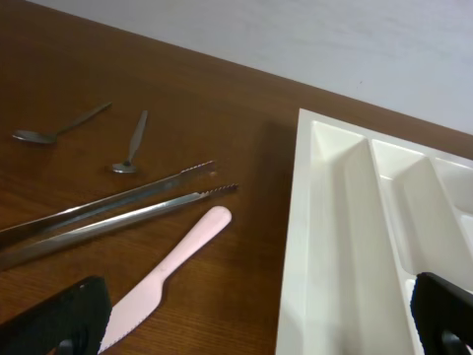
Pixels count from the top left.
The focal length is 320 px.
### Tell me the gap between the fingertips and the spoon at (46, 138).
about 0.329 meters

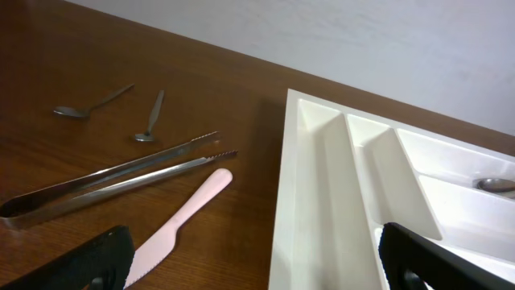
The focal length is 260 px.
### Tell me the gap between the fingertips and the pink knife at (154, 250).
about 0.165 meters

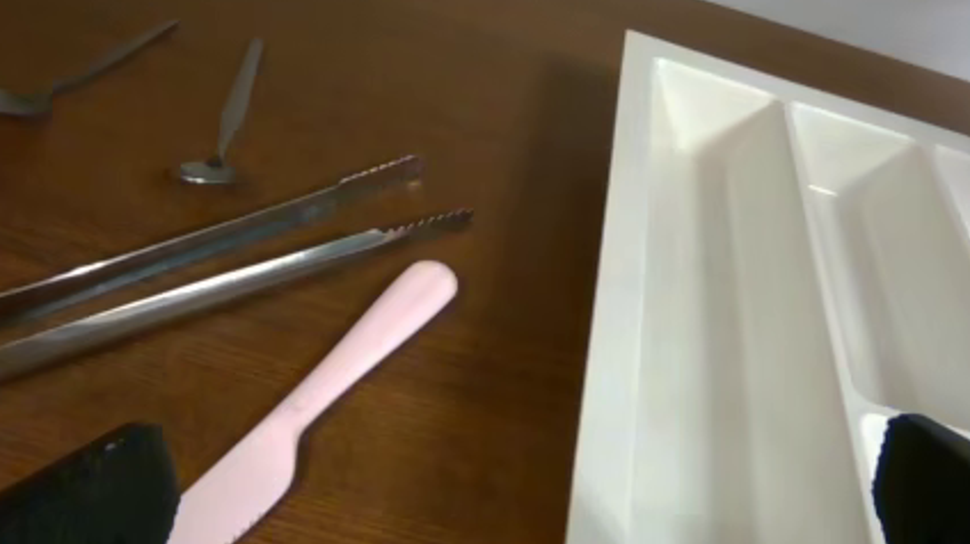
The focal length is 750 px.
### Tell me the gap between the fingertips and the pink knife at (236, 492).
about 0.165 meters

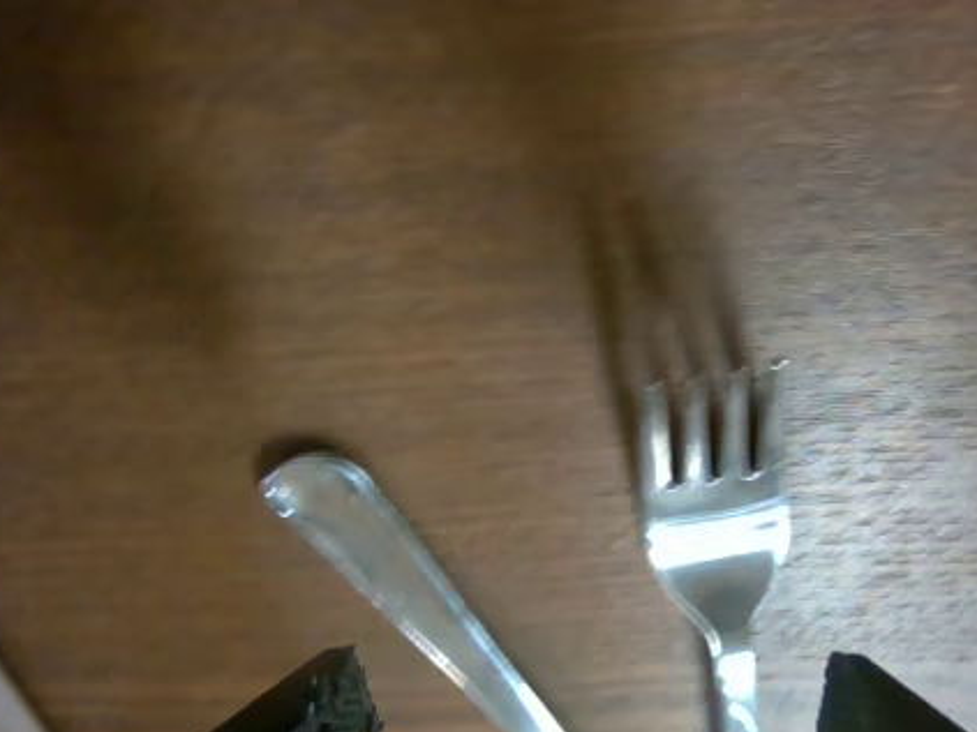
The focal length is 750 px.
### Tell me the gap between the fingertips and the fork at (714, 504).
about 0.051 meters

